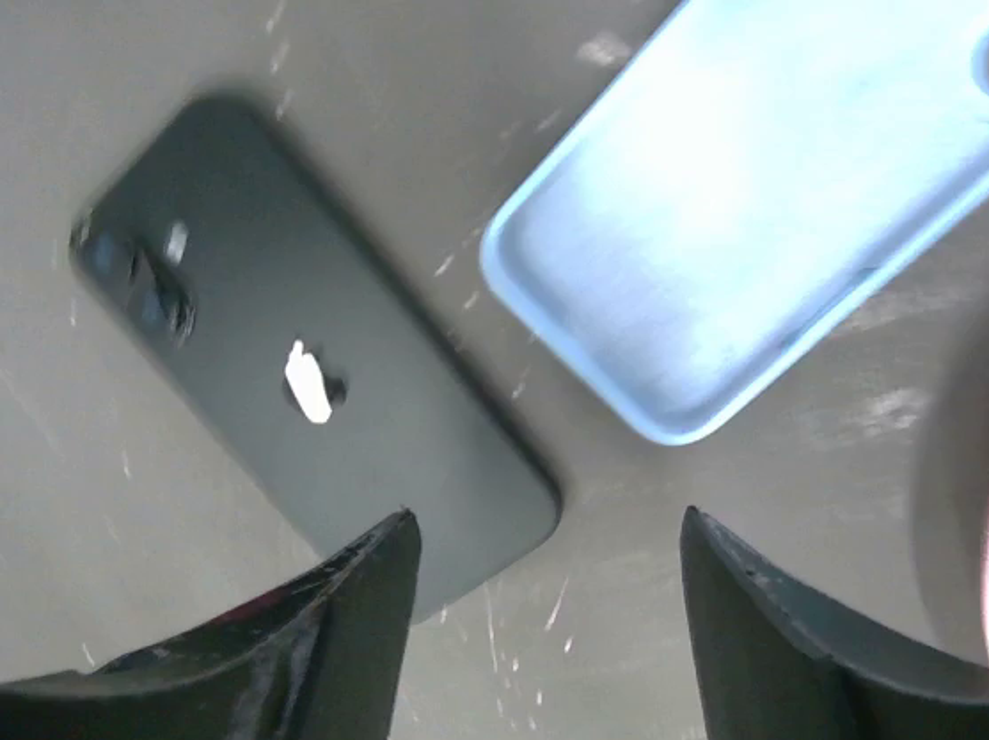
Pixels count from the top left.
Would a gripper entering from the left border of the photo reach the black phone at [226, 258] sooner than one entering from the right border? yes
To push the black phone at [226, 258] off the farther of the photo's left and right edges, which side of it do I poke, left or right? left
